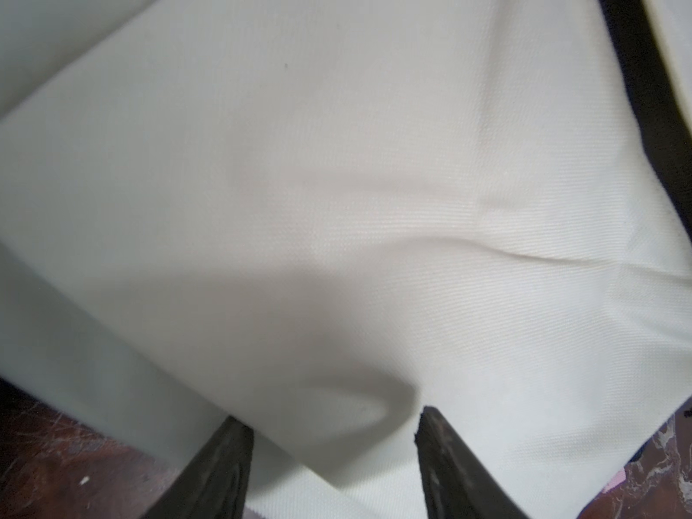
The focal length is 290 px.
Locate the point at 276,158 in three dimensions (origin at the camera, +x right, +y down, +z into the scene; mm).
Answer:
(-21, -29, 87)

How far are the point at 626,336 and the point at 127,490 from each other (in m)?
0.228

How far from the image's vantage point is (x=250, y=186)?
0.287 feet

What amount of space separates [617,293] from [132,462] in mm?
221

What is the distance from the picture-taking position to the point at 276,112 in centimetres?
8.6

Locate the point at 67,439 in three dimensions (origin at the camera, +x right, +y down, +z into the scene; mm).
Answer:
(-117, 71, 117)

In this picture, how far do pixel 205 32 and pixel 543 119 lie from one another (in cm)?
11.3

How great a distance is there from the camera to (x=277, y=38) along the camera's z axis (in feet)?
0.280

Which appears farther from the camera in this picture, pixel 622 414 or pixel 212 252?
pixel 622 414

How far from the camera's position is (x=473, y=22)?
0.095 metres

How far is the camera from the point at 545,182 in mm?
108

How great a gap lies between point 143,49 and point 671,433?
0.438 metres

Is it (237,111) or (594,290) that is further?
(594,290)

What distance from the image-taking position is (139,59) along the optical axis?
8.1 centimetres

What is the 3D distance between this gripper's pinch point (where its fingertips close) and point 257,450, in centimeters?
3.4

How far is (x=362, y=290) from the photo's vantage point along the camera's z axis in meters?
0.100

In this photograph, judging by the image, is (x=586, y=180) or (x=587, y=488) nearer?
(x=586, y=180)

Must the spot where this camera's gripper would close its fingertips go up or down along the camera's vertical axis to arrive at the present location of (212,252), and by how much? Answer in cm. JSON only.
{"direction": "up", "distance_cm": 5.2}

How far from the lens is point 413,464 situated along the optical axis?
114 mm

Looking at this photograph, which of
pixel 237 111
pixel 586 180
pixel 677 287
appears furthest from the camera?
pixel 677 287

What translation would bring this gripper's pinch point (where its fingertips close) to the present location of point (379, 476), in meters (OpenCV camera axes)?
(0.017, 0.028, 0.017)

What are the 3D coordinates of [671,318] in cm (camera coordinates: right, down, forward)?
(14.7, 2.5, 13.7)

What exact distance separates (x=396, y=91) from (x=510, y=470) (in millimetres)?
149

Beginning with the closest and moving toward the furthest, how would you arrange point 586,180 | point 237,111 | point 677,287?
point 237,111
point 586,180
point 677,287

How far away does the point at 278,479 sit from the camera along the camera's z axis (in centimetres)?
10.8

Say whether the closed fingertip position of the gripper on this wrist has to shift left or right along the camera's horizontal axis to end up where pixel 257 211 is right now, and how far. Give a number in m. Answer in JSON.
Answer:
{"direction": "left", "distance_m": 0.024}

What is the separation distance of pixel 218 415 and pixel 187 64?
11.0cm
